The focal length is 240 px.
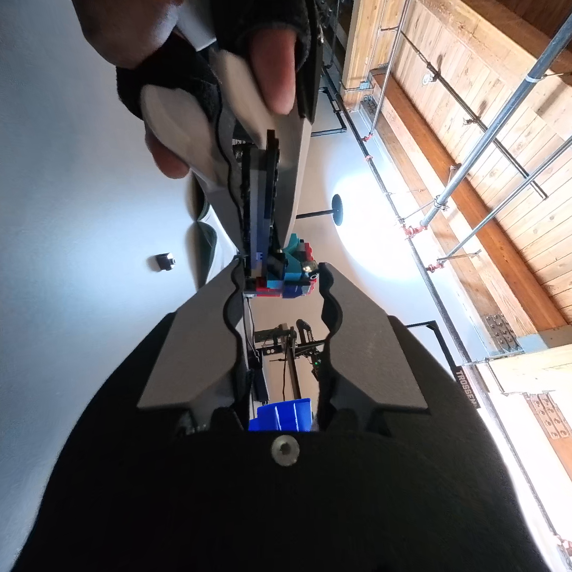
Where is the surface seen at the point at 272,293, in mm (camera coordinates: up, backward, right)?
(-5, -155, -9)

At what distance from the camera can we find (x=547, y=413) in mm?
2272

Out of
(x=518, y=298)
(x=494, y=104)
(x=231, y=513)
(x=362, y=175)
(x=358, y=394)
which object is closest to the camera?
(x=231, y=513)

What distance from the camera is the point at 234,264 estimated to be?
0.418 ft

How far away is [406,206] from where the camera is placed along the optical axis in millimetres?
3467

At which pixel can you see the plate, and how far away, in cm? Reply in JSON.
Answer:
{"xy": [260, 201], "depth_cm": 11.2}

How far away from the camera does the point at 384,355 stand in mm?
77

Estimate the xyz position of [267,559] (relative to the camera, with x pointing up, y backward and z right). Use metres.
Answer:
(-0.043, -0.038, -0.003)

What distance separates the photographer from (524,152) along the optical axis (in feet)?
7.531

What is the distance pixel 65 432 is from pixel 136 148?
171 mm

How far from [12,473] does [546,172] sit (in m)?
3.343

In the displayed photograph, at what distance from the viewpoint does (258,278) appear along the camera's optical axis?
14.9cm

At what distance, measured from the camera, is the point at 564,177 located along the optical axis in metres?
2.024

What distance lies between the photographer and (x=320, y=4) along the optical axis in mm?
4819

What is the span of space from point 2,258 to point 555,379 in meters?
2.708

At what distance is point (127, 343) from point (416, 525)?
0.131 m

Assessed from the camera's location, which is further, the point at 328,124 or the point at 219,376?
the point at 328,124

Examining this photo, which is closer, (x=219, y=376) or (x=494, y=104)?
(x=219, y=376)

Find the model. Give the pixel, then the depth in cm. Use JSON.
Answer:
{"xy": [287, 278], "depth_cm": 14.5}
